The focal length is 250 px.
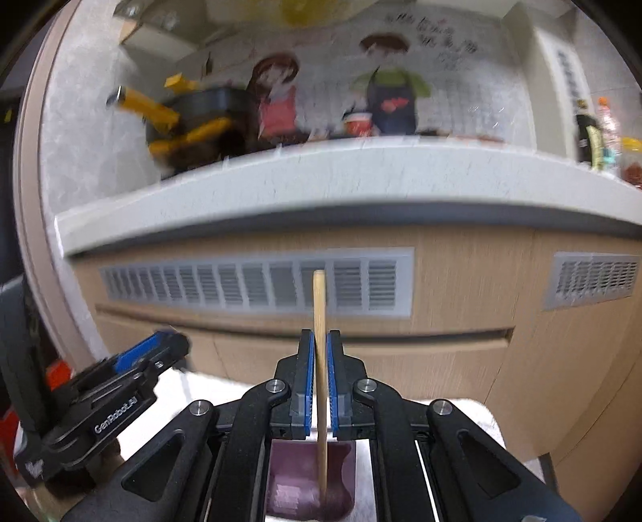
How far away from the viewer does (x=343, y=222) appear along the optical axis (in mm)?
244

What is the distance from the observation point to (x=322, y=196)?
0.215 metres

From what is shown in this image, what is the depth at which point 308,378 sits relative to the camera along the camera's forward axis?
0.279 feet

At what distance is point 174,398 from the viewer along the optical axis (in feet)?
1.098

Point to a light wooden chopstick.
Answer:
(320, 305)

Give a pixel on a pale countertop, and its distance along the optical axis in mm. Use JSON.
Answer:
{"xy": [361, 177], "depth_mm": 201}

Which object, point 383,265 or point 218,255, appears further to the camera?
point 218,255

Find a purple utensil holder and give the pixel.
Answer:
(297, 482)

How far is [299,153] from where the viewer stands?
20.5cm

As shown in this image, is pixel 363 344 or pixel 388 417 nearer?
pixel 388 417

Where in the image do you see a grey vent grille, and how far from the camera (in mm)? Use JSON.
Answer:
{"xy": [257, 285], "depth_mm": 295}

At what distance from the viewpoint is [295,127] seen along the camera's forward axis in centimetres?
71.7

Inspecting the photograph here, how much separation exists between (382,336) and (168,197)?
31.2 cm

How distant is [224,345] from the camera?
0.355 m

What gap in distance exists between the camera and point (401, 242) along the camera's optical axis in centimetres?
23.9

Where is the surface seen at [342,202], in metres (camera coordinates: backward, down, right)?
(-0.215, -0.063, 0.021)

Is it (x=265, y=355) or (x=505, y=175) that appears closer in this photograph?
(x=505, y=175)

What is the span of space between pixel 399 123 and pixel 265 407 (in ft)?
2.667

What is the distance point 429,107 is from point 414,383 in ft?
2.520

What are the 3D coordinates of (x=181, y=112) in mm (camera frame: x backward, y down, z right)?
(-367, -324, -279)

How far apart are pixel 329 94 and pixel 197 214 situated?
67.1 centimetres
